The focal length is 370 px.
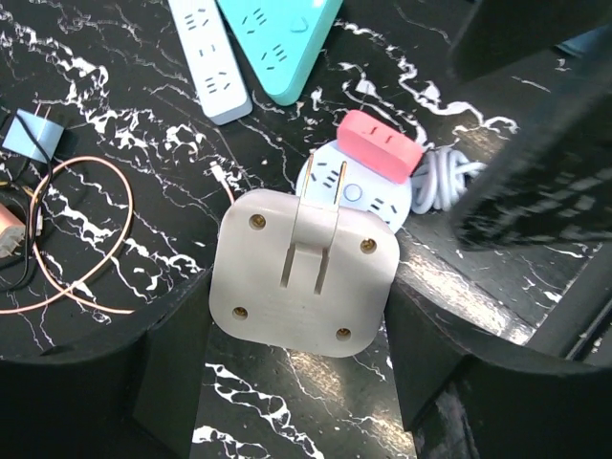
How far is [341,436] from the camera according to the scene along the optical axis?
1.099 ft

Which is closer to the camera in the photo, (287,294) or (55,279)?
(287,294)

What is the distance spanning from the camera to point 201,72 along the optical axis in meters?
0.354

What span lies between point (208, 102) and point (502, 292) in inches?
12.58

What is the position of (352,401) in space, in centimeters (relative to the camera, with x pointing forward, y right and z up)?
(33.7, 4.1, -15.3)

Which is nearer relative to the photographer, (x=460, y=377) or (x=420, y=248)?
(x=460, y=377)

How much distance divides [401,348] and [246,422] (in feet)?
0.925

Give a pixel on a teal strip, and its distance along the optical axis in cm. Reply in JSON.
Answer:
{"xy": [277, 38], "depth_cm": 33.8}

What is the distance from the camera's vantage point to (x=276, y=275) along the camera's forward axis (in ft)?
0.439

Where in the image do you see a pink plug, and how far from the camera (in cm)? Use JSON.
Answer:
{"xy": [382, 145], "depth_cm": 26.6}

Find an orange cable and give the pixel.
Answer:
[129, 203]

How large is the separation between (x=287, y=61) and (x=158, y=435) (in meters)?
0.324

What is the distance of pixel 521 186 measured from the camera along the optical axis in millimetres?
75

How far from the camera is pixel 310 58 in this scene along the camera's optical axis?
0.347m

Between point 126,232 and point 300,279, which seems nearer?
point 300,279

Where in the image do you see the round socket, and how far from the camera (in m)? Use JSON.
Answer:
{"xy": [357, 191], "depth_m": 0.323}

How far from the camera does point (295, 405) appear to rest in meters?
0.342

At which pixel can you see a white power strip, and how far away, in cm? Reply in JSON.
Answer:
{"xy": [210, 52], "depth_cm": 35.5}

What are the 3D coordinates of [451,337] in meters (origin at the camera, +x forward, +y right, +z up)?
(0.084, 0.033, -0.024)

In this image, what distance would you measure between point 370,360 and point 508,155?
29.6 cm

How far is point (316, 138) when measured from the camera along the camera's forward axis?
0.362 metres

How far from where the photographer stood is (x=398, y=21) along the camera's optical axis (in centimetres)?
36.2
